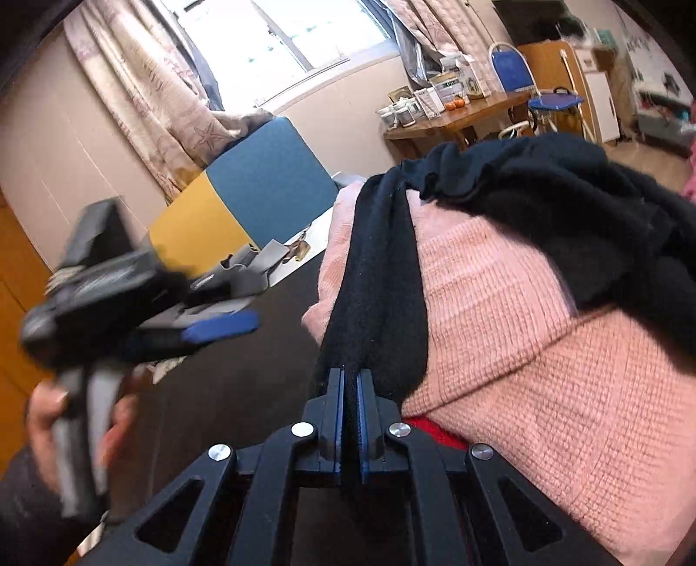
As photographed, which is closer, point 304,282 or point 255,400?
point 255,400

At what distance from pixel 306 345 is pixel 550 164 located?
11.35 inches

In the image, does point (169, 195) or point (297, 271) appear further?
point (169, 195)

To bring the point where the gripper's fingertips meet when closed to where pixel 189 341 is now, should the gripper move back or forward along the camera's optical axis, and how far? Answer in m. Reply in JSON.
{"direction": "forward", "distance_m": 0.026}

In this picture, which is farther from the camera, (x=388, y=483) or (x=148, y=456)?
(x=148, y=456)

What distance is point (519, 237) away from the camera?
0.476 ft

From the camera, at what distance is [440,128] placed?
71.1cm

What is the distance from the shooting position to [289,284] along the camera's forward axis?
1.466 ft

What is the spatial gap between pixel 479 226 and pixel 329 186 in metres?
0.85

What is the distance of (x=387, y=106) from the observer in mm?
1029

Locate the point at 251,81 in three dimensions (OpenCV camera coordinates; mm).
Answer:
(-454, -1049, 886)

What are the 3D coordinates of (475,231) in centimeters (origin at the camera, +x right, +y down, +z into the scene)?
(9.3, -5.1, 17.3)

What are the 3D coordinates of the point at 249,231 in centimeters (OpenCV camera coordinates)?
(-36.6, -26.4, 93.2)

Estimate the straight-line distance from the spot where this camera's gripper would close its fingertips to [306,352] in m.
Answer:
0.17

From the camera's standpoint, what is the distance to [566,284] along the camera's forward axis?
0.10 metres

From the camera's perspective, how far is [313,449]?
0.237ft

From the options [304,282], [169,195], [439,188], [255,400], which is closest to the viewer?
[439,188]

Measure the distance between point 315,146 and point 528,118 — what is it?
984 millimetres

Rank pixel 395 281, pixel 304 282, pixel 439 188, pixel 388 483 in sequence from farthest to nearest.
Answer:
pixel 304 282 > pixel 439 188 > pixel 395 281 > pixel 388 483

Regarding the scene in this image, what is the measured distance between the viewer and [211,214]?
0.89 metres

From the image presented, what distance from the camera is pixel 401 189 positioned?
0.28 meters

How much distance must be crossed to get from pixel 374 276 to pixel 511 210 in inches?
4.18

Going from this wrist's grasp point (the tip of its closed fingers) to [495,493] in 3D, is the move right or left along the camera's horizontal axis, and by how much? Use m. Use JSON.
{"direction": "right", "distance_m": 0.036}

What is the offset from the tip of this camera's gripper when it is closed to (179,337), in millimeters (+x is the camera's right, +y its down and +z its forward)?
(-114, -12, 25)

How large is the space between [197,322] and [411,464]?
158mm

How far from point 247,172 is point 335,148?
47.0 centimetres

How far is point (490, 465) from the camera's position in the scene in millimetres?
56
